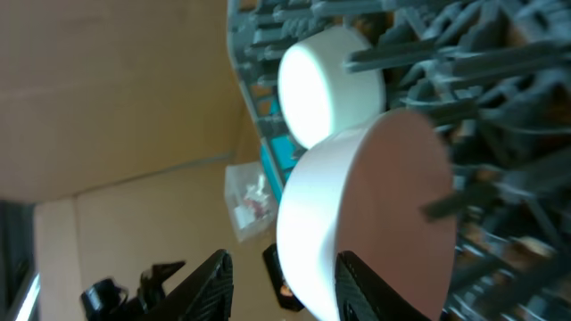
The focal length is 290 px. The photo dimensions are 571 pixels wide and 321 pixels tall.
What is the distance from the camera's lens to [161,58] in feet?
1.888

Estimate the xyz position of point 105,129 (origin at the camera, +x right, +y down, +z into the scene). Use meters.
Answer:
(-0.456, -0.076, 0.740)

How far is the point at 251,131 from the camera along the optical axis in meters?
0.979

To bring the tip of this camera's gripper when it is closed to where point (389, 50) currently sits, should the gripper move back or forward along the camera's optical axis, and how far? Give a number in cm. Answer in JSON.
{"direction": "forward", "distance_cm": 10.1}

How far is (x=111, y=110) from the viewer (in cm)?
67.7

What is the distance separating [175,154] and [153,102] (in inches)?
12.79

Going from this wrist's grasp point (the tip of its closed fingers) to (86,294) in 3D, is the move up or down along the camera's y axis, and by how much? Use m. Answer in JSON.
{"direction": "down", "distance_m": 0.269}

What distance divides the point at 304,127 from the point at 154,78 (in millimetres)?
489

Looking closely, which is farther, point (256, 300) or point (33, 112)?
point (256, 300)

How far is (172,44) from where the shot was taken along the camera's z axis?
552 millimetres

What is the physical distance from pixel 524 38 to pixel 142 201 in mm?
1249

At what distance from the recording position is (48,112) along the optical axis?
2.038 feet

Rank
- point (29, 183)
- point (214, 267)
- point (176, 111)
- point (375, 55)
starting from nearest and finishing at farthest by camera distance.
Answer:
point (214, 267)
point (375, 55)
point (176, 111)
point (29, 183)

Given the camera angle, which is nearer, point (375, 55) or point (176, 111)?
point (375, 55)

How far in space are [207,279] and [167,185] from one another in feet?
4.035

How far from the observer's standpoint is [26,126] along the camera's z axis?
0.638 m

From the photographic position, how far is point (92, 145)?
0.785 meters

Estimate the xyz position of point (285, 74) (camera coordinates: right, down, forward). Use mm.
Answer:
(3, -81, 275)

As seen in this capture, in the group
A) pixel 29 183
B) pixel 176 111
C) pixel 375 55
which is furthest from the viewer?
pixel 29 183

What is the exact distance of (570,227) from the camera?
0.531 feet

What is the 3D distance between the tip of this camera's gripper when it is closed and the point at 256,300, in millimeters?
1222

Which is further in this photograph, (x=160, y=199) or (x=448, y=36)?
(x=160, y=199)

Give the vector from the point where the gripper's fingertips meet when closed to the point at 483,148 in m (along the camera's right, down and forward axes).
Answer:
(0.139, -0.042, 0.104)

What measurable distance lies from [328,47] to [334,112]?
0.055m

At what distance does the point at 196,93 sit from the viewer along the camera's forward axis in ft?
2.353

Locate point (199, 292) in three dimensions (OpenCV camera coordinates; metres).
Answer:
(-0.019, 0.030, 0.064)

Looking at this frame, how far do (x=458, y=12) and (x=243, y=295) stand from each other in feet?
3.989
